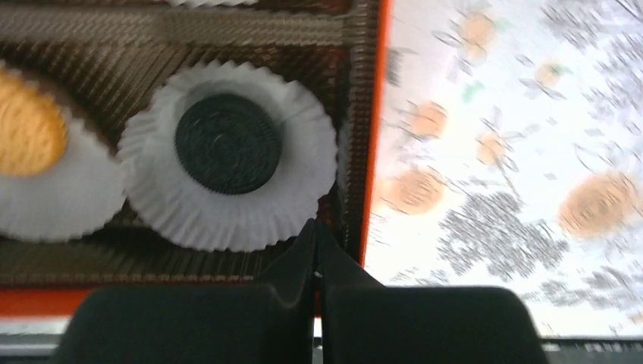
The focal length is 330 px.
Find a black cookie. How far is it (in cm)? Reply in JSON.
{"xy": [226, 136], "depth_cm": 13.6}
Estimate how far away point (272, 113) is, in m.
0.139
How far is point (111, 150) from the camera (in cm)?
15.0
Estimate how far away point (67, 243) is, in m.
0.162
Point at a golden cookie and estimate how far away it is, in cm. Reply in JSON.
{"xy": [32, 120], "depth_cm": 13.4}
